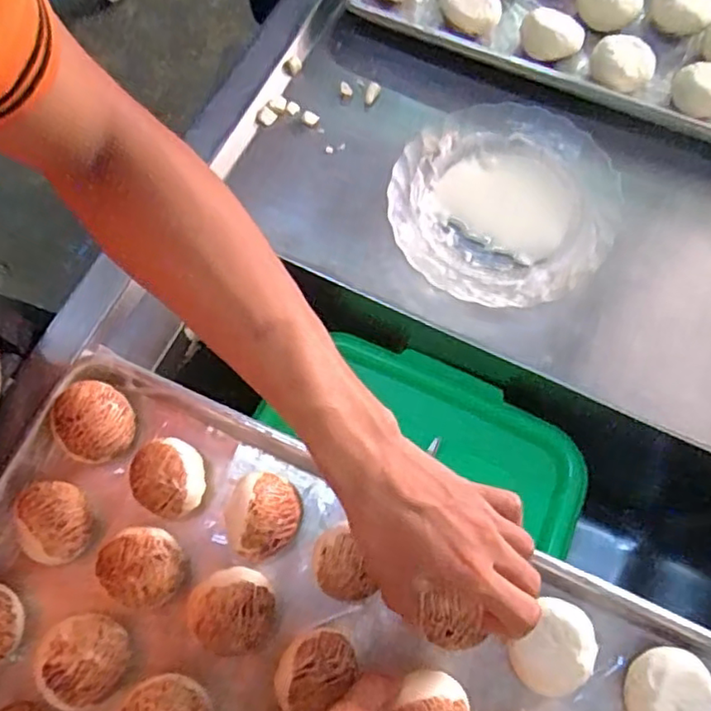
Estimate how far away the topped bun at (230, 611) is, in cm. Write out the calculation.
Edge pixels: (233, 566), (233, 655)
Real span: about 6.0 cm
Span in pixels = 655 - 566 = 89 px
Focal length: about 630 px
Distance from the camera = focal length * real span / span in pixels = 630 * 6.0 / 89 = 42.5 cm
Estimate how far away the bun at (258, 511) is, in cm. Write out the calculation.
Edge pixels: (263, 471), (263, 560)
Real span: about 6.2 cm
Span in pixels = 560 - 471 = 89 px
Distance from the camera = focal length * real span / span in pixels = 630 * 6.2 / 89 = 43.9 cm
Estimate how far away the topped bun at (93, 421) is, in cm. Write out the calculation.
Edge pixels: (50, 422), (136, 422)
Real span: about 6.3 cm
Span in pixels = 136 - 50 = 86 px
Distance from the camera = focal length * real span / span in pixels = 630 * 6.3 / 86 = 46.2 cm
